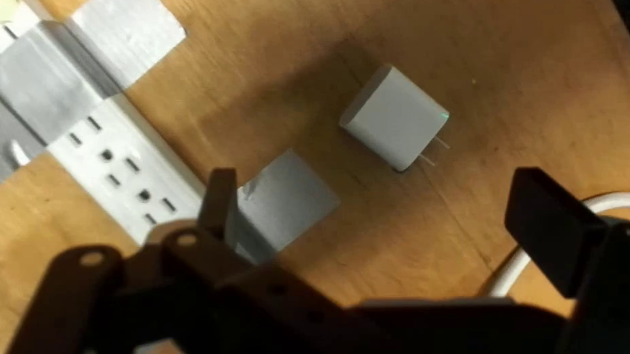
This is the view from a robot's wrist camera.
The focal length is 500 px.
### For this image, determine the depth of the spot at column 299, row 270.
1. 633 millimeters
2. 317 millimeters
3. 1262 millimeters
2

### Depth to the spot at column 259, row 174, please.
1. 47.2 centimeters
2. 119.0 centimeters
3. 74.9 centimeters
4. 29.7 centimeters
4

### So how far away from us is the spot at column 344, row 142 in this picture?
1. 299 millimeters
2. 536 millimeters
1

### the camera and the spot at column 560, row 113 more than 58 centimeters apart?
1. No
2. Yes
1

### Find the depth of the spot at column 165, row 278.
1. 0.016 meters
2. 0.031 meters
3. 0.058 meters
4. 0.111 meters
4

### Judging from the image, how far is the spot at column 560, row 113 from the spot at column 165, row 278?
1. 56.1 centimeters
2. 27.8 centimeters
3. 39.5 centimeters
2

